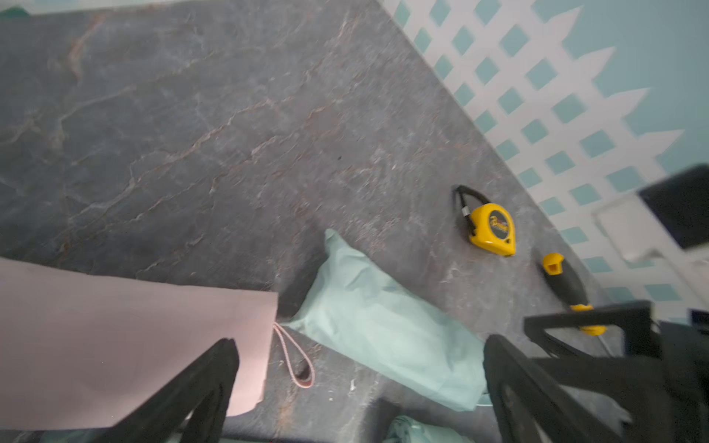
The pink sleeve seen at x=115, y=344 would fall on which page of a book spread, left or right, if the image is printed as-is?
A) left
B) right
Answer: A
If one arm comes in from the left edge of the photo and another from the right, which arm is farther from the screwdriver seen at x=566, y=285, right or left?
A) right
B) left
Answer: B
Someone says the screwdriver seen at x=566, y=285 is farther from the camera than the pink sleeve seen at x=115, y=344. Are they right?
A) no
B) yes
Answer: B
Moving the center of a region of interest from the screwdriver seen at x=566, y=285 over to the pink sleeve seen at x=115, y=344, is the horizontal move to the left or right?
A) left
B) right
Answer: A
